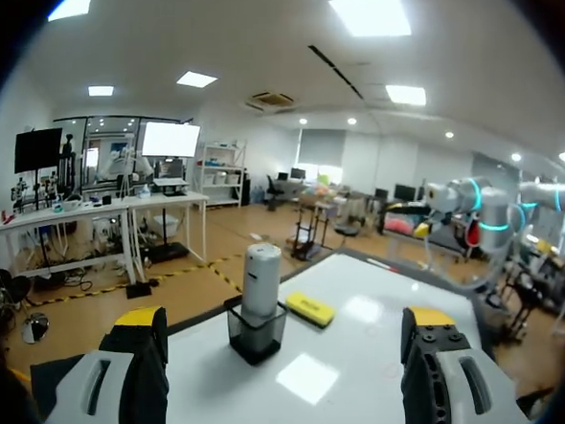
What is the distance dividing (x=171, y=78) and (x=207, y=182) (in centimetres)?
243.6

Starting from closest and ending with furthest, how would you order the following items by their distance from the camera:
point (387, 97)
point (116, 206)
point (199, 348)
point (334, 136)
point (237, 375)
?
point (237, 375) → point (199, 348) → point (116, 206) → point (387, 97) → point (334, 136)

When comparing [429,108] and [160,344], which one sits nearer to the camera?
[160,344]

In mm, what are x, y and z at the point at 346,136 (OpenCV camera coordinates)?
(1707, -2070, 5050)

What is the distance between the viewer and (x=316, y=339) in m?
0.336

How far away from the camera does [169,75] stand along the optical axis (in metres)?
2.456

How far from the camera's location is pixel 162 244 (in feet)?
7.274

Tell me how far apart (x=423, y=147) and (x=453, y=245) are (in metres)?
3.816

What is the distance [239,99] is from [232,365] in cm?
470.9

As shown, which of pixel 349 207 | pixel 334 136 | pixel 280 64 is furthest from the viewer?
pixel 334 136

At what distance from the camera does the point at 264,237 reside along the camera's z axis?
3160mm

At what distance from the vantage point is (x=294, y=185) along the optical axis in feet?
19.199

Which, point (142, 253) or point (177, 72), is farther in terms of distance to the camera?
point (177, 72)

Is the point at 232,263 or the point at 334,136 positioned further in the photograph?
the point at 334,136

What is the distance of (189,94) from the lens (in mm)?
3513

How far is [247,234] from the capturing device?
125.30 inches

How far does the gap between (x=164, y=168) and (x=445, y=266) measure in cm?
278.5

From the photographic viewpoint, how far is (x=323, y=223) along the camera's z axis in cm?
396.8

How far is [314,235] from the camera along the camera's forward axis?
3050mm

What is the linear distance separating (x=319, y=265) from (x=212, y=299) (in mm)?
1236

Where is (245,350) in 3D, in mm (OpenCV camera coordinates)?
(-62, 227, 273)

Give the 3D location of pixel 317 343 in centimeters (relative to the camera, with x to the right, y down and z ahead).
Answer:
(6.6, 25.1, 32.6)

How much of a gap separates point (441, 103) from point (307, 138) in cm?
403.9
